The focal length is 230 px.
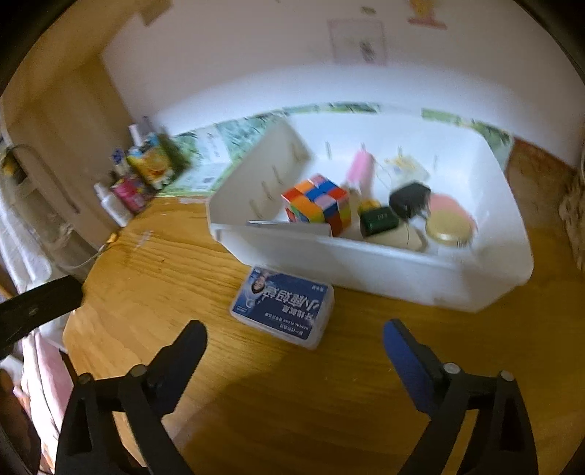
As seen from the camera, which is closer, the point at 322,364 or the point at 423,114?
the point at 322,364

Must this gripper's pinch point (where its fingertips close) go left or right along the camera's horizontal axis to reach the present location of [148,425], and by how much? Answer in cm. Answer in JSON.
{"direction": "left", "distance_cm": 4.4}

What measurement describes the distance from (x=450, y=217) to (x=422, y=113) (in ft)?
0.527

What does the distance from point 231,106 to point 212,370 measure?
16.06 inches

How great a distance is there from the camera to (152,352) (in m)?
0.232

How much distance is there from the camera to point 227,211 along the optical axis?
0.252m

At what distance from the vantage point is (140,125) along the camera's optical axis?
0.397 m

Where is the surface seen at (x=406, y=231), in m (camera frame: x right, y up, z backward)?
(0.117, 0.027, -0.217)

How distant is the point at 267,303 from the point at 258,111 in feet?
1.042

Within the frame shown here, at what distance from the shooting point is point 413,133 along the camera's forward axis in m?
0.259

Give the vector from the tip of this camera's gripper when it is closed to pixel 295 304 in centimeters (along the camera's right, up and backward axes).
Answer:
(-0.2, -0.4, -6.5)

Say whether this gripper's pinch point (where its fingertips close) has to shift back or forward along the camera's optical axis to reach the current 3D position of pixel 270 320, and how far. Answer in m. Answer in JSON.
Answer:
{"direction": "forward", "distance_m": 0.062}

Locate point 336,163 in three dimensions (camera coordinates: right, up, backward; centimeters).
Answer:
(6.7, 15.6, -34.5)

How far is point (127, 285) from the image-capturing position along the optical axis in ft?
1.030

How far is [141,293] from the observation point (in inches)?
11.57

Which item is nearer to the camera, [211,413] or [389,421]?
[389,421]

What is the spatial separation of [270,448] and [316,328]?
0.126 metres

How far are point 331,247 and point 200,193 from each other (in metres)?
0.345

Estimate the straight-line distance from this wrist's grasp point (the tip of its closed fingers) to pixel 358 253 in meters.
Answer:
0.065

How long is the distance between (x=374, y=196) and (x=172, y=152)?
1.620 feet

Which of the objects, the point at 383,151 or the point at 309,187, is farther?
the point at 383,151

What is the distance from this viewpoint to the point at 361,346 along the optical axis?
0.190 meters

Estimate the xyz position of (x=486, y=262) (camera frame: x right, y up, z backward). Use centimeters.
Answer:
(21.1, -0.5, -18.4)

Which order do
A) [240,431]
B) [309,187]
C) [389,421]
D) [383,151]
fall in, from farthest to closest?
[383,151] → [309,187] → [240,431] → [389,421]

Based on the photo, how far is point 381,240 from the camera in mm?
220

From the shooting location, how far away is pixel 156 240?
1.181 feet

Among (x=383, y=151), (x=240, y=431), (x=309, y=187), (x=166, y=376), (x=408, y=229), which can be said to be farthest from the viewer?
(x=383, y=151)
